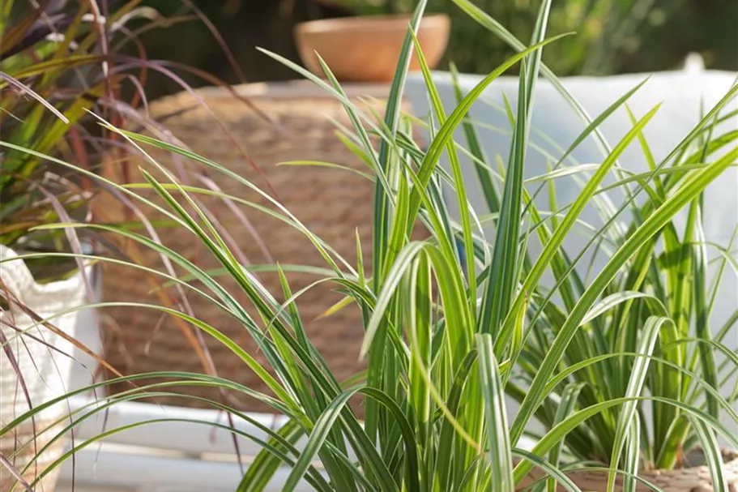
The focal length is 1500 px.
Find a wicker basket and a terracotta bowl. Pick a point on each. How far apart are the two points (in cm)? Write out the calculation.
Wicker basket: pixel (283, 246), depth ≈ 195.7 cm
Terracotta bowl: pixel (368, 45), depth ≈ 202.2 cm
Difference across the image ≈ 29.1 cm
Depth difference = 202.2 - 195.7 = 6.5 cm
Total distance = sqrt(difference across the image^2 + depth difference^2) = sqrt(29.1^2 + 6.5^2) = 29.8 cm
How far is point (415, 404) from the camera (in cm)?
113.2
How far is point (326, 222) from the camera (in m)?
1.94
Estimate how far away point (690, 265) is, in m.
1.28
